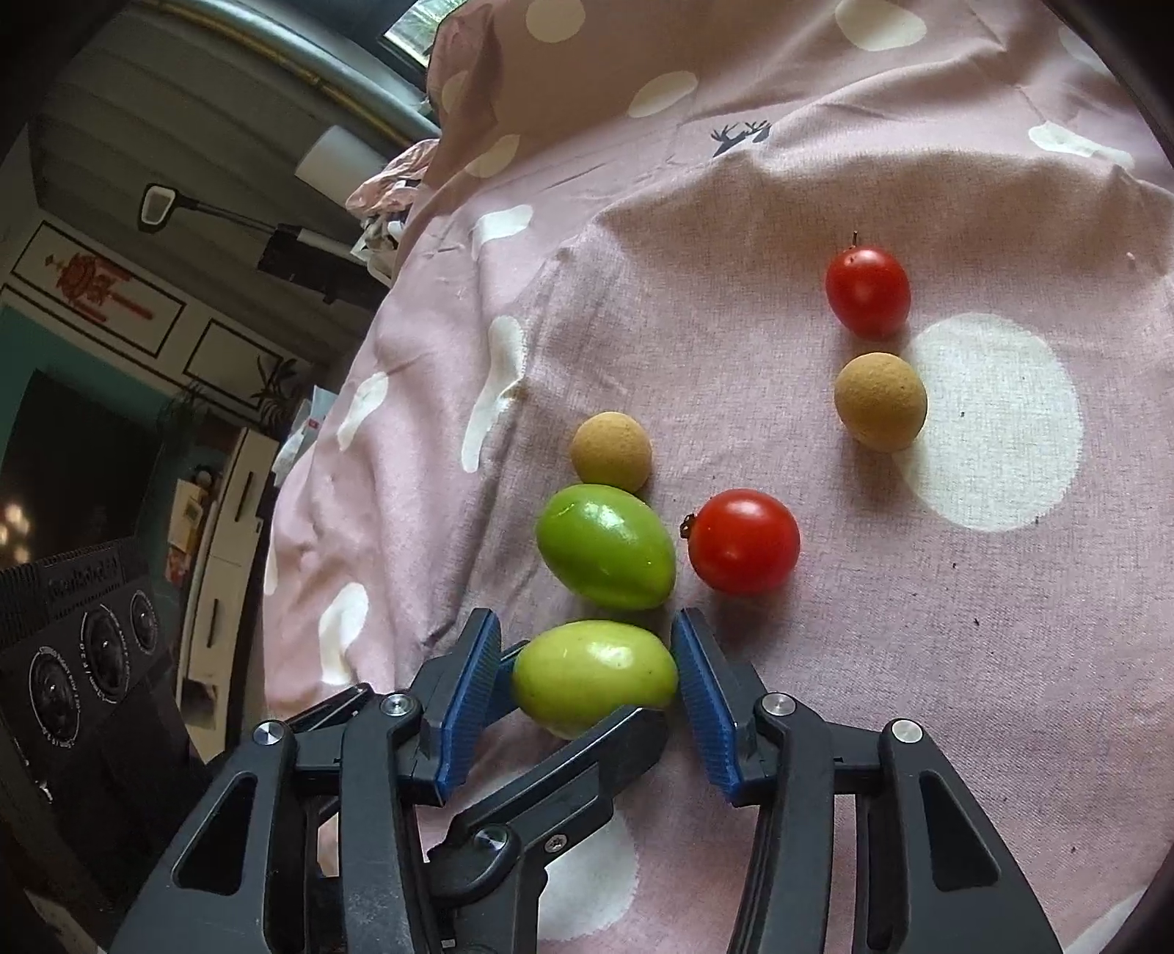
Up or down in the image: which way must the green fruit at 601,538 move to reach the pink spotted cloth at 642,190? up
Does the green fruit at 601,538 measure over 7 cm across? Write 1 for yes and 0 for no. 0
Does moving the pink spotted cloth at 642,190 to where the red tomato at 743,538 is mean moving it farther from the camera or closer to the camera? closer
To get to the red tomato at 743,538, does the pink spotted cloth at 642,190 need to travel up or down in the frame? down
